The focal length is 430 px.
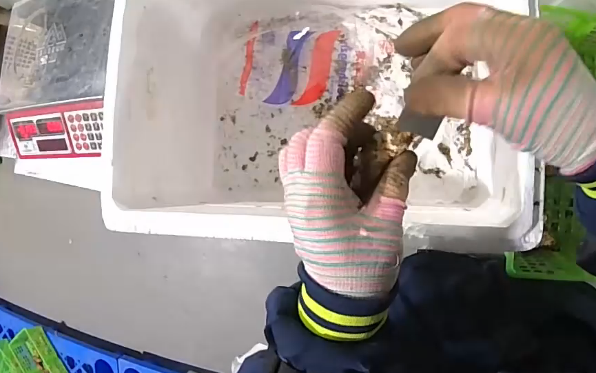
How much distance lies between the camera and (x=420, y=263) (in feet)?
1.748

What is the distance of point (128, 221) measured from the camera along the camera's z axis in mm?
402

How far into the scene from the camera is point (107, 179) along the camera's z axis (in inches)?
15.83

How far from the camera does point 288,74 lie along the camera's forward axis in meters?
0.585

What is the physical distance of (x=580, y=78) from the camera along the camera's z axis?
0.183 meters

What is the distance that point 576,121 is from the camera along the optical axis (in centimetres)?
18.4

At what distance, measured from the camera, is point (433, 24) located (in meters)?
0.234

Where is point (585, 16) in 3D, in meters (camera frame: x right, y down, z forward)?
(0.355, -0.220, 0.411)

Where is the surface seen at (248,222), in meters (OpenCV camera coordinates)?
(-0.047, 0.034, 0.402)

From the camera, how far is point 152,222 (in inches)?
15.65

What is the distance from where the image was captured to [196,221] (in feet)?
1.307

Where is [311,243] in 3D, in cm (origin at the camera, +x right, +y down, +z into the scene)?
(0.8, 3.4, 25.1)
